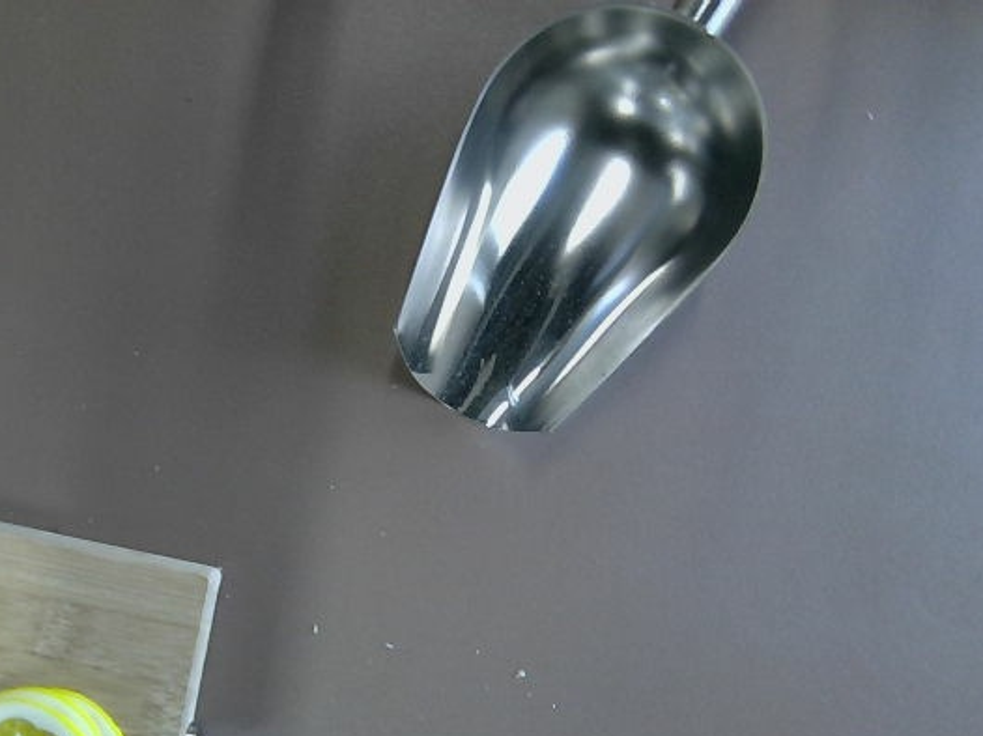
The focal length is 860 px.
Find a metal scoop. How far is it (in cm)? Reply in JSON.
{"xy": [580, 208], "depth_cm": 30.1}
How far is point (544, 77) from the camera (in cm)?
28.8
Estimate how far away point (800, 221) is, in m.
0.323
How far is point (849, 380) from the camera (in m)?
0.326
